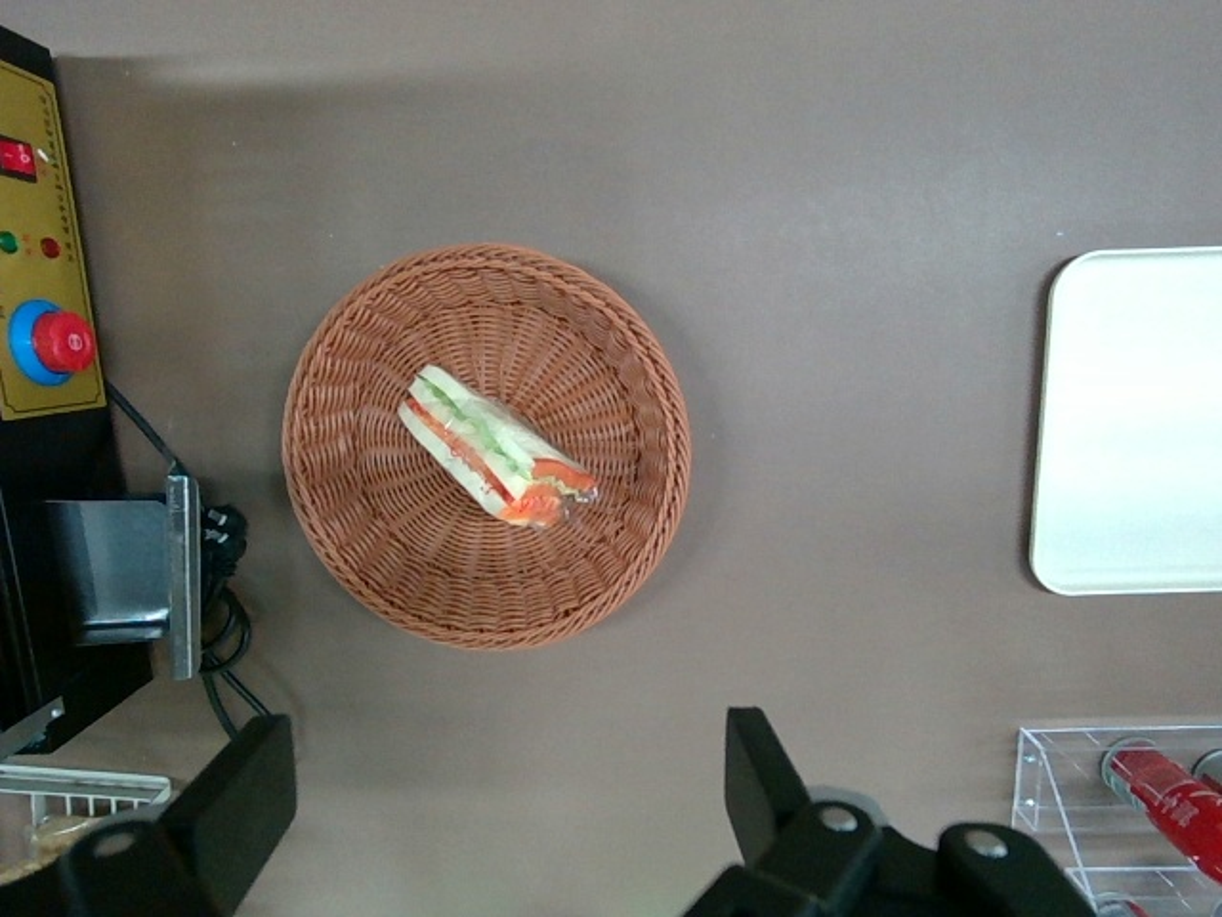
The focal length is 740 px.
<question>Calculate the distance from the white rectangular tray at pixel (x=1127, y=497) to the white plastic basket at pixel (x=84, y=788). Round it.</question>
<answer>89 centimeters</answer>
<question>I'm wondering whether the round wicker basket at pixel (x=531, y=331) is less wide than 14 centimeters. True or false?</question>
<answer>false</answer>
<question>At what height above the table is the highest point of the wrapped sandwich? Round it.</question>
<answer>13 centimeters</answer>
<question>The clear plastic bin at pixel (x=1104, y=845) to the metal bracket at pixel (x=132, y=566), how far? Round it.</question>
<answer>83 centimeters</answer>
